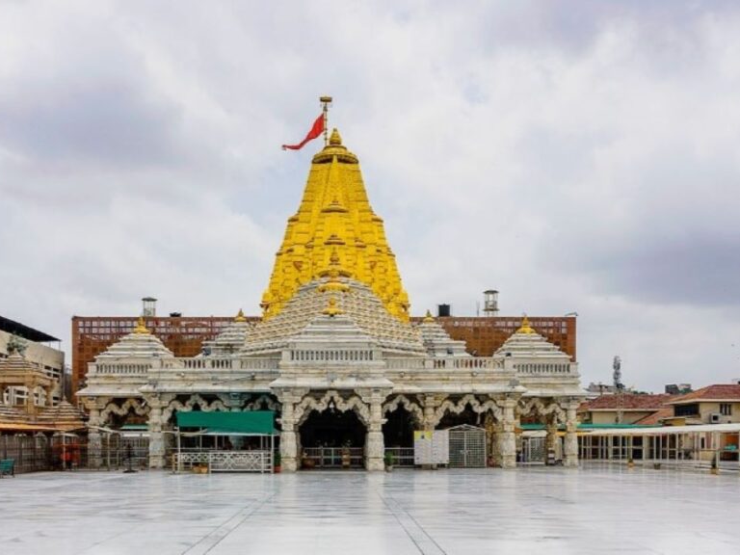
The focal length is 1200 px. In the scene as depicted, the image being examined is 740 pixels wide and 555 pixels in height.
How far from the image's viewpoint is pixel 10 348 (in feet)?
245

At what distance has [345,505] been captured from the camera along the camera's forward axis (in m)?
28.1

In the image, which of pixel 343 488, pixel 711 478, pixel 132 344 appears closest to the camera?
pixel 343 488

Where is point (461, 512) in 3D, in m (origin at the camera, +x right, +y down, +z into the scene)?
(1.94, 5.00, 25.62)

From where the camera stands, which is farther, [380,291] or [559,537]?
[380,291]

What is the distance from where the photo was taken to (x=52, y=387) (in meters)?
70.0

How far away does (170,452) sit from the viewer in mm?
57229

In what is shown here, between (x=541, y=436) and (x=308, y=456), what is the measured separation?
2406 cm

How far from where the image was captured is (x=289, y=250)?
7513 cm

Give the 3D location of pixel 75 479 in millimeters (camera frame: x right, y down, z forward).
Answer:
(-11133, 7639, 45932)

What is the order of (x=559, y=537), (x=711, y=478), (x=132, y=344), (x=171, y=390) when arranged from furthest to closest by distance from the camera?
(x=132, y=344), (x=171, y=390), (x=711, y=478), (x=559, y=537)

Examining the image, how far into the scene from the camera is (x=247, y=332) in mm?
74899

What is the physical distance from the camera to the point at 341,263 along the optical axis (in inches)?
2690

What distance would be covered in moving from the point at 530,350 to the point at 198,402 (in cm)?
1964

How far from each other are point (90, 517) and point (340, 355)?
96.4ft

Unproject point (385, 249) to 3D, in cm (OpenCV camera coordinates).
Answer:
(102, -181, 7682)

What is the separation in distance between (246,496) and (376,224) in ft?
150

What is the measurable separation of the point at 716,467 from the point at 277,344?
2260 centimetres

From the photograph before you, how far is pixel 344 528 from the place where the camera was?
70.8ft

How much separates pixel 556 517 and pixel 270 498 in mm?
9415

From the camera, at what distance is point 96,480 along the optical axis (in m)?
44.6

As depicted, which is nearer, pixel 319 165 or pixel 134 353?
pixel 134 353

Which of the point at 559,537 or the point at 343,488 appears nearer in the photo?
the point at 559,537
